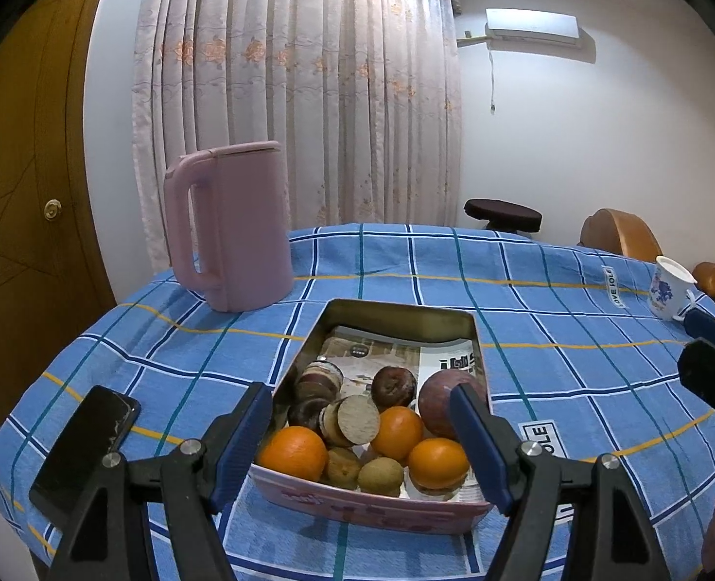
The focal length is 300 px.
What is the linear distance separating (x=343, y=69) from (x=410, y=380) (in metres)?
1.47

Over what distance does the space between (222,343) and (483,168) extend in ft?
8.76

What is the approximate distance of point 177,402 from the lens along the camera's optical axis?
8.76 inches

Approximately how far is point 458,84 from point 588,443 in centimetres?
276.1

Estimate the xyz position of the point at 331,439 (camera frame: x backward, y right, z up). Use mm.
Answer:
(-173, -17, -95)

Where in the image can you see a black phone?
(86,447)

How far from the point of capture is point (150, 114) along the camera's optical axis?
584 millimetres

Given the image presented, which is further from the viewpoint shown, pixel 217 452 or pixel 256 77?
pixel 256 77

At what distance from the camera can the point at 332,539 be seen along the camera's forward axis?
0.430 ft

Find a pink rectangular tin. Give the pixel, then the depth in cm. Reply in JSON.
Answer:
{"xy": [380, 513], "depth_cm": 12.8}

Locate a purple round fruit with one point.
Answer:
(441,400)

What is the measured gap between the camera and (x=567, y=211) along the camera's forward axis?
6.743ft

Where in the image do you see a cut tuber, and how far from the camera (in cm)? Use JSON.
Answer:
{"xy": [354, 419], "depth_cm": 17.5}

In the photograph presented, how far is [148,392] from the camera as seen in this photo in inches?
9.01

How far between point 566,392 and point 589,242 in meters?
1.95

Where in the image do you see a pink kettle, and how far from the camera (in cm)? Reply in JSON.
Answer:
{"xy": [231, 226], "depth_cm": 33.2}

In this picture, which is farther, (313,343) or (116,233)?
(116,233)

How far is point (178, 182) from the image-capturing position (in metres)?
0.26

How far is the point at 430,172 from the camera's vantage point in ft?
6.79

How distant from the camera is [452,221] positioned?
248.2 centimetres

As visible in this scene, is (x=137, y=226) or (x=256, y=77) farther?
(x=256, y=77)

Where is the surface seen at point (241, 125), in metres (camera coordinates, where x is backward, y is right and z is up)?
(-0.884, -0.406, 0.589)
